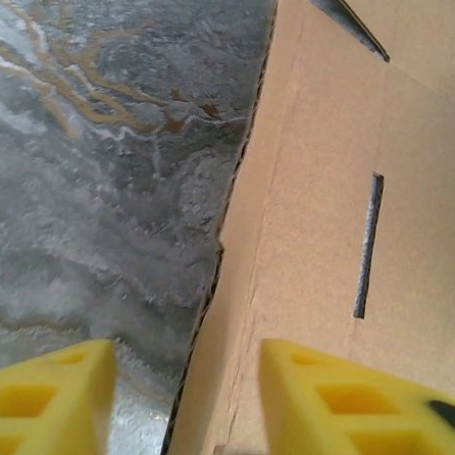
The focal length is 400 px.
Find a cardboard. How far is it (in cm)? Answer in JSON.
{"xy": [344, 115], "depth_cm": 15.8}
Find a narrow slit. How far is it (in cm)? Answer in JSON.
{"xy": [377, 180], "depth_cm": 16.3}
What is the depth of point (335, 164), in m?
0.153
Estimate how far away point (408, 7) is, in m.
0.182
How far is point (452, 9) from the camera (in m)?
0.196
